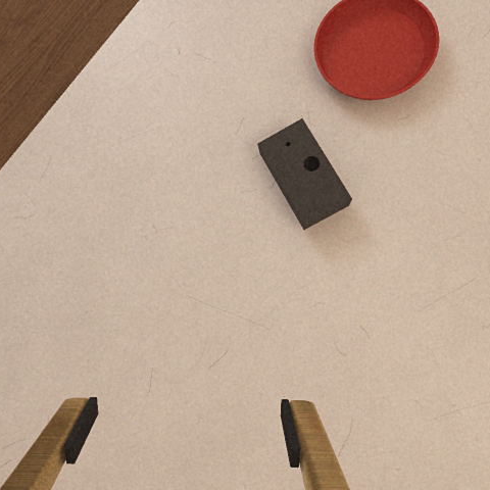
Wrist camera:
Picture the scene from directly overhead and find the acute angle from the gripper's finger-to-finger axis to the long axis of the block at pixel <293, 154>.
62 deg
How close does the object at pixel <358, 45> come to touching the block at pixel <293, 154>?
4 cm
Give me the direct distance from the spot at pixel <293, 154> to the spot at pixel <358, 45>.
12 cm
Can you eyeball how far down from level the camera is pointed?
79 deg
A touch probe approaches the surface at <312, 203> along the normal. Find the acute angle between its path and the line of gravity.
0 deg
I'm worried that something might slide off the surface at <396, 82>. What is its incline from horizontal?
1 deg
